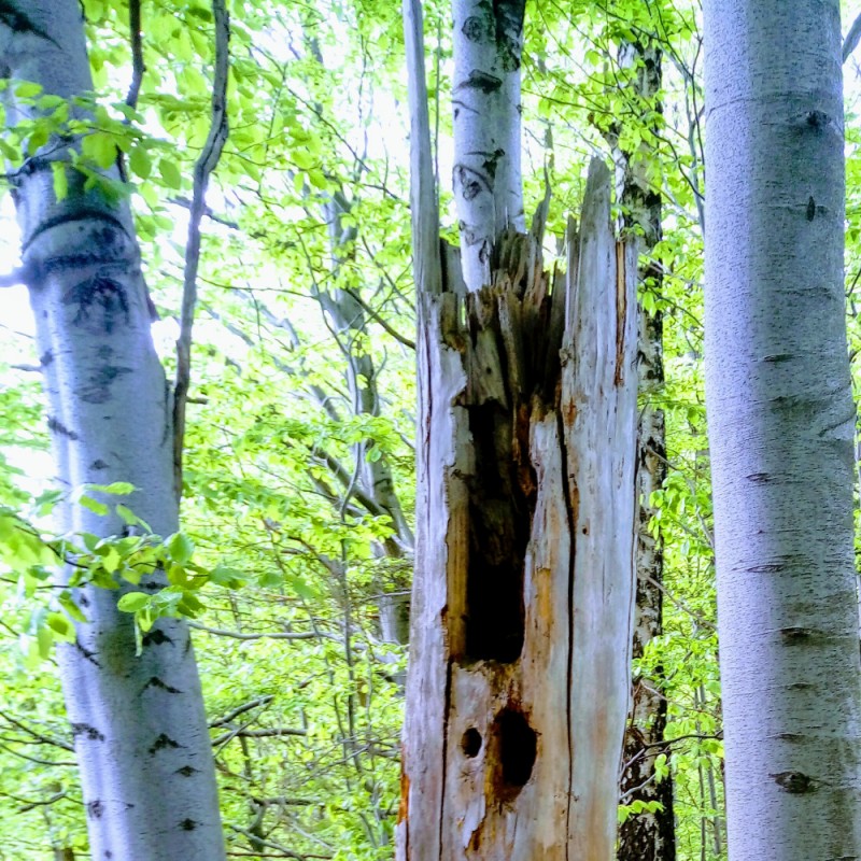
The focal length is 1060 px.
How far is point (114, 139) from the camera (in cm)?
176.1
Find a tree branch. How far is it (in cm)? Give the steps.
Position in the image: (242, 710)
Endpoints: (209, 727), (271, 695)
Span in the image = √((271 − 209)² + (727 − 695)²) = 70 px
Physical span ≈ 23.1 cm
Depth = focal length × physical span ÷ span in the image = 1060 × 23.1 ÷ 70 = 349.8 cm
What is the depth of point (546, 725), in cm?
148.8
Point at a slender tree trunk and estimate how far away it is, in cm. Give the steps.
Position in the image: (368, 405)
Endpoints: (333, 195), (404, 640)
Span in the image = √((404 − 333)² + (640 − 195)²) = 451 px
Physical span ≈ 206.7 cm
Depth = focal length × physical span ÷ span in the image = 1060 × 206.7 ÷ 451 = 485.8 cm
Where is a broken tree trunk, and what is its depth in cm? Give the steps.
Position in the image: (522, 554)
Endpoints: (500, 856), (592, 167)
Span in the image = √((592 − 500)² + (856 − 167)²) = 695 px
Physical span ≈ 101.0 cm
Depth = focal length × physical span ÷ span in the image = 1060 × 101.0 ÷ 695 = 154.0 cm
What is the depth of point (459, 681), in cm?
150.8
